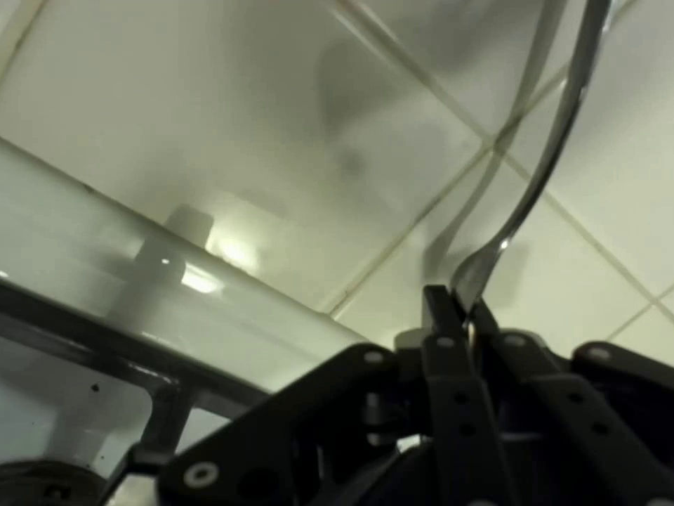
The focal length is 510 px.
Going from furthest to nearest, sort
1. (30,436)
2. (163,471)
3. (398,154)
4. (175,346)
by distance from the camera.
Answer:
(30,436), (175,346), (398,154), (163,471)

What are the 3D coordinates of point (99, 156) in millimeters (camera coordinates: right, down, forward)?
(-63, -26, 140)

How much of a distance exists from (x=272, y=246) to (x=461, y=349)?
69 mm

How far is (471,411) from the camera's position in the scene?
93 millimetres

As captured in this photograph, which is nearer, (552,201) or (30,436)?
(552,201)

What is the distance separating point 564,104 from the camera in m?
0.15

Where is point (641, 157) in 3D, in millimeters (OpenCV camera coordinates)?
(102, -32, 168)

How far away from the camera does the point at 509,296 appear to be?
0.634 ft

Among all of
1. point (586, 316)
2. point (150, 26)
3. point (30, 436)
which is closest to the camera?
point (150, 26)

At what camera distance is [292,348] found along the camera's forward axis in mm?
191

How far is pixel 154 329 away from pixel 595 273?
0.536 ft

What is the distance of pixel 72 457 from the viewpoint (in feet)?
0.79

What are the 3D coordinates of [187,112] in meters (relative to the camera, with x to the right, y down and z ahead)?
(-0.039, -0.037, 0.137)

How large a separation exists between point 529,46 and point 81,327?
16.2 centimetres

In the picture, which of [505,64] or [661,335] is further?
[661,335]

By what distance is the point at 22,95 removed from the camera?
5.06 inches

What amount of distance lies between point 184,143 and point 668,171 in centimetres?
15.9

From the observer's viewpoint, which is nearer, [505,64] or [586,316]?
[505,64]

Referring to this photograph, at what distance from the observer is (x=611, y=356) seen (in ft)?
0.38

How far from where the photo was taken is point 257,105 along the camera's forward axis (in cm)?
13.9

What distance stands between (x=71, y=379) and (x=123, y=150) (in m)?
0.13

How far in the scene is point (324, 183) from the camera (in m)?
0.15

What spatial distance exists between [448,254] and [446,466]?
0.11 meters
